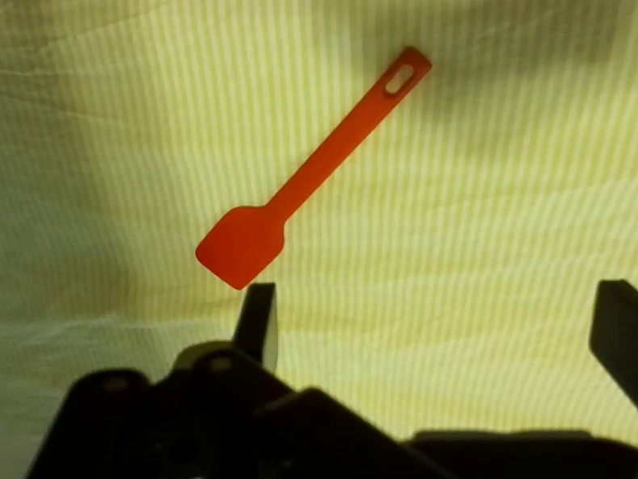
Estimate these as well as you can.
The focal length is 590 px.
**Question:** I'd like the distance from the camera to the spot at column 301, row 225. (in millimetres)
**Answer:** That's 464 mm.

**Question:** Is the spot at column 307, row 52 nearer the camera than the spot at column 112, row 161, or is it the reverse?
**Answer:** The spot at column 307, row 52, it seems.

**Question:** depth check: the spot at column 503, row 403 vs the spot at column 188, row 130, which is farther
**Answer:** The spot at column 503, row 403, by depth.

**Question:** Which of the spot at column 29, row 232 and the spot at column 436, row 244 is the camera farther from?
**Answer:** The more distant is the spot at column 29, row 232.

**Question:** I'm wondering how far the spot at column 503, row 403 is from the spot at column 301, row 225. (in millimetres)
**Answer:** Estimated: 244 mm.

**Question:** The spot at column 188, row 130 to the spot at column 112, row 161, how far? (in millimetres)
**Answer:** Approximately 75 mm.

